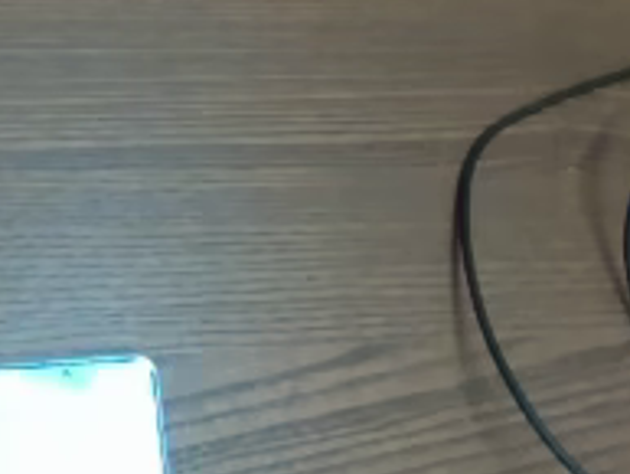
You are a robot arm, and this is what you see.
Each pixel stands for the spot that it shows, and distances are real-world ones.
The point at (543, 250) and the point at (337, 253) sit about 0.107m from each other.
The point at (625, 63) and the point at (422, 145) sit about 0.132m from each other.
The point at (354, 446) and the point at (347, 233) sit about 0.096m from each other.
The distance between the lens and the point at (337, 253) is 0.491m.
The z-distance from the camera to the point at (618, 315) is 0.544m.
The range from the camera to the point at (422, 145) is 0.525m.
In terms of distance to the camera, between the point at (625, 63) and the point at (347, 233) the larger belongs to the point at (625, 63).
From the viewpoint of this photo, the point at (354, 446) is 0.468m away.
